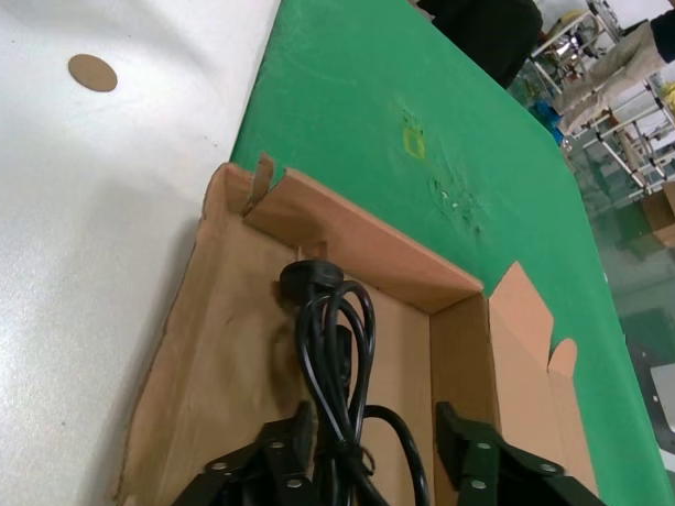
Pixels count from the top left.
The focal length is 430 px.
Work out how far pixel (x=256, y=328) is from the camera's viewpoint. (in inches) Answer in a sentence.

Its depth is about 9.6 inches.

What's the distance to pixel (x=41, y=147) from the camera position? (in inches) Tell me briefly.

8.7 inches.

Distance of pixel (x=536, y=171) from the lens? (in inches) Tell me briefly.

Approximately 25.7 inches.

